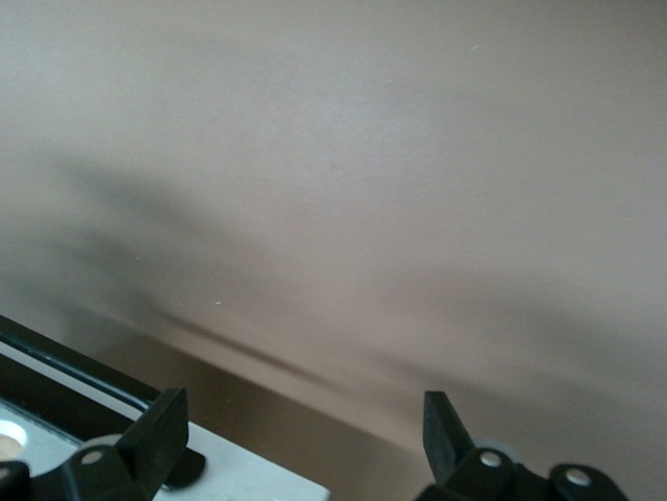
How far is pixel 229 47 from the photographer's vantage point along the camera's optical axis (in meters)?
0.34

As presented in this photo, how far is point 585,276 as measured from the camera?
27.6 cm

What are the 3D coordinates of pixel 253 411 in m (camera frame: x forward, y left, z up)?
(0.363, 0.074, -0.144)

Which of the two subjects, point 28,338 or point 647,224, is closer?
point 28,338

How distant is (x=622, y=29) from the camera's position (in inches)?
10.10

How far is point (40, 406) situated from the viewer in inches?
8.23

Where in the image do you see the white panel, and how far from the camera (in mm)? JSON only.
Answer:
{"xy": [245, 475], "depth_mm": 212}

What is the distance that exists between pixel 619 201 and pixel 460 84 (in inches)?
5.28

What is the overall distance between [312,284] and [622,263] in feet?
0.73

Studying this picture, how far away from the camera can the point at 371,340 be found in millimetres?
324

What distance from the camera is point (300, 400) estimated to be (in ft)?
1.14

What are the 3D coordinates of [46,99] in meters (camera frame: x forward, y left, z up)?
(0.396, 0.288, 0.151)

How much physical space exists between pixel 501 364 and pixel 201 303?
0.846 ft

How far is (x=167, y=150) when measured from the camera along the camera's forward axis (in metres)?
0.36

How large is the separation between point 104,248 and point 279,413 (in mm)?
233

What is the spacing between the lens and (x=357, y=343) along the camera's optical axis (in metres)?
0.33

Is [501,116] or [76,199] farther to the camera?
[76,199]

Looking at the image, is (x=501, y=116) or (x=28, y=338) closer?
(x=28, y=338)
